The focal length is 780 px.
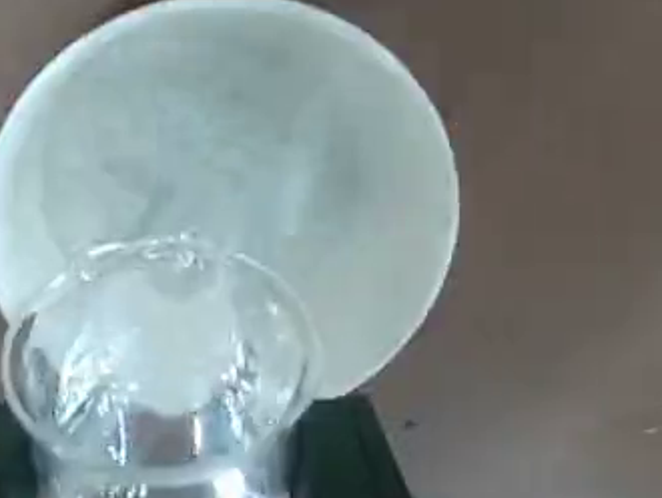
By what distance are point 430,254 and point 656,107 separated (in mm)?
100

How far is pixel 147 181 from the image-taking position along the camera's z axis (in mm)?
224

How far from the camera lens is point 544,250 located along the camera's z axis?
0.885 ft

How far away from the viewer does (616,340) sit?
29.3cm

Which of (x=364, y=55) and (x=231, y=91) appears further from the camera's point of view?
(x=231, y=91)

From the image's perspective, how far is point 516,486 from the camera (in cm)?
31.5

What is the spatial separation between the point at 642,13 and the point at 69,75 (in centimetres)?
17.1

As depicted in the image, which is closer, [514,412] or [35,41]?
[35,41]

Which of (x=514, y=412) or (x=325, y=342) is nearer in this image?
(x=325, y=342)

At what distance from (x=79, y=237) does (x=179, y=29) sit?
8.0cm

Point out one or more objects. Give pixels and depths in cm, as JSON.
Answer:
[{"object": "white bowl", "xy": [253, 121], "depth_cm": 21.8}]

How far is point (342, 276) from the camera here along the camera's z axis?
0.724 feet

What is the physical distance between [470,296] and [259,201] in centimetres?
8.6

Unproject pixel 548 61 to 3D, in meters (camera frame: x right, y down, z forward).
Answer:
(0.065, -0.057, 0.240)

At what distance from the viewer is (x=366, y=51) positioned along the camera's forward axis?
178 millimetres

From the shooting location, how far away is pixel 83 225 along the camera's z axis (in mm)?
221

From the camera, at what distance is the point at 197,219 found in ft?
0.753

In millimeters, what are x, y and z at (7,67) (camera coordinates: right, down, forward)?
(-91, -51, 206)
